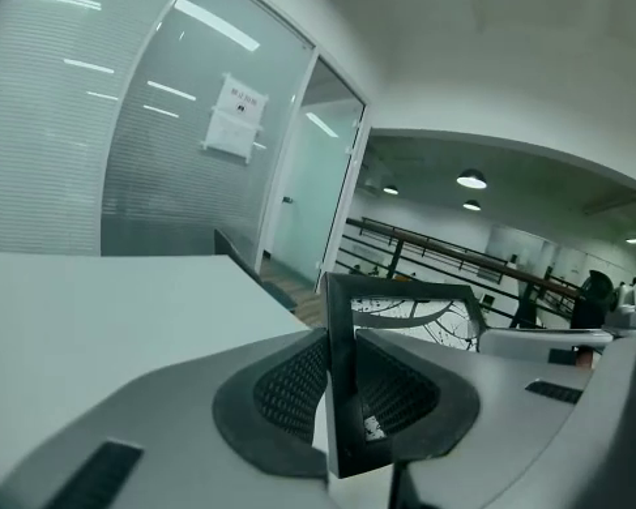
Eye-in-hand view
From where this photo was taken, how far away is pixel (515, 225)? approx. 435.0 centimetres
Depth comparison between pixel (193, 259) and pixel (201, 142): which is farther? pixel (201, 142)
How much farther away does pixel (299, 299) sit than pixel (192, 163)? approx. 117.7 centimetres
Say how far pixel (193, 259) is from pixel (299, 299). approx. 158.5 centimetres
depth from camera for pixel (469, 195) approx. 479.7 centimetres
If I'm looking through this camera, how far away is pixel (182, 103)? approx. 83.7 centimetres
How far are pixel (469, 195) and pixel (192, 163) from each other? approx. 661.6 centimetres
